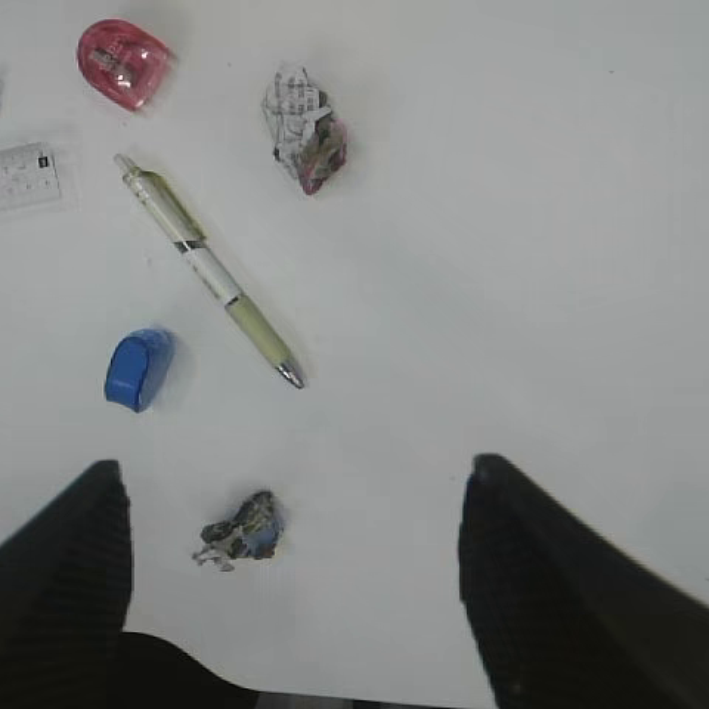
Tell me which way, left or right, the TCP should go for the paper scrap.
left
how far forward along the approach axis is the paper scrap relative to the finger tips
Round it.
17cm
